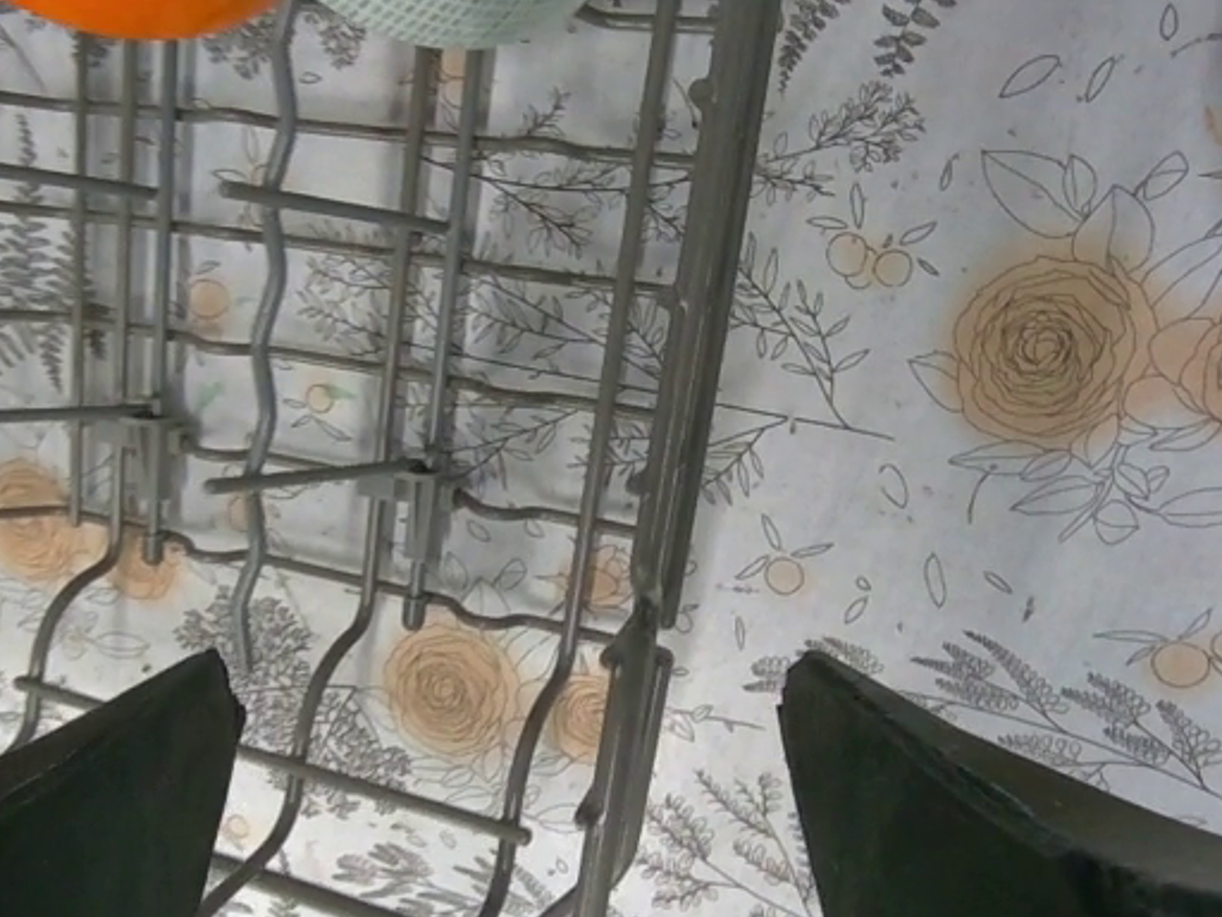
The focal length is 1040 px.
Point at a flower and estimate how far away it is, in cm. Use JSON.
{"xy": [1053, 333], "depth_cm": 22.5}
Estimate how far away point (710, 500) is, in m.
0.26
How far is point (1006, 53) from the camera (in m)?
0.22
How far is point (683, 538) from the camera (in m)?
0.26
